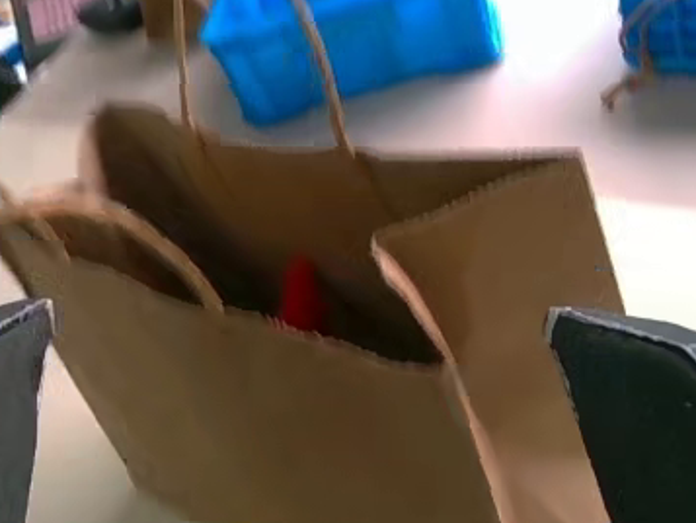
**Question:** I want the depth gap: how far behind point <244, 321> is point <135, 492>? [m] Format: JSON
**Answer:** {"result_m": 0.144}

**Question:** How far back from the lens is point <451, 477>? [m] Format: JSON
**Answer:** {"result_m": 0.178}

**Question:** Which sits in front relative to the camera, point <695, 338> or point <427, 0>? Format: JSON
**Answer:** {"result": "point <695, 338>"}

**Question:** Point <229, 57> is how far from the camera? [m] Format: JSON
**Answer:** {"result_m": 0.515}

**Question:** distance camera point <285, 393>
[m] Format: JSON
**Answer:** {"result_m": 0.197}

